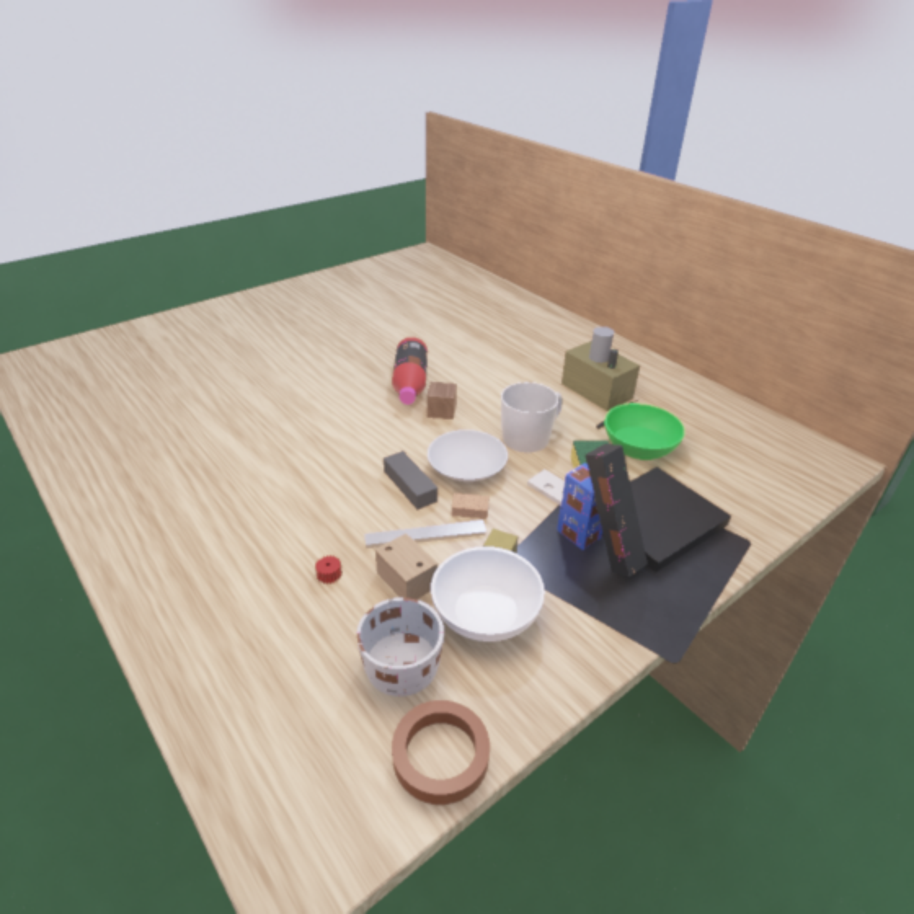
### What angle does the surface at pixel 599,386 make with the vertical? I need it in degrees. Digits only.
0

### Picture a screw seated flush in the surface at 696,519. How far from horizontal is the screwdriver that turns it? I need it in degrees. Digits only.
90

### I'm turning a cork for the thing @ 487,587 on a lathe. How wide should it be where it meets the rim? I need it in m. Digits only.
0.138

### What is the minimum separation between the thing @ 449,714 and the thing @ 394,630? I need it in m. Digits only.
0.025

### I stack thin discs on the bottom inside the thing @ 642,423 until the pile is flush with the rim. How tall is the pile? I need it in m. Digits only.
0.037

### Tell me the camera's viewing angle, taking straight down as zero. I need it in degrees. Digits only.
52

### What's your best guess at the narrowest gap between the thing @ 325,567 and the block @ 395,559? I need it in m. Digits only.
0.048

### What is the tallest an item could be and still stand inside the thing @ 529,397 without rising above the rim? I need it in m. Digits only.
0.083

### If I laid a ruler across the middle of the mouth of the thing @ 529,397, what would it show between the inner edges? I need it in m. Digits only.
0.095

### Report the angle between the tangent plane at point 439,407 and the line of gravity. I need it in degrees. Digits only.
0

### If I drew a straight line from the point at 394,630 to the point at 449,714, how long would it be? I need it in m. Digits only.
0.141

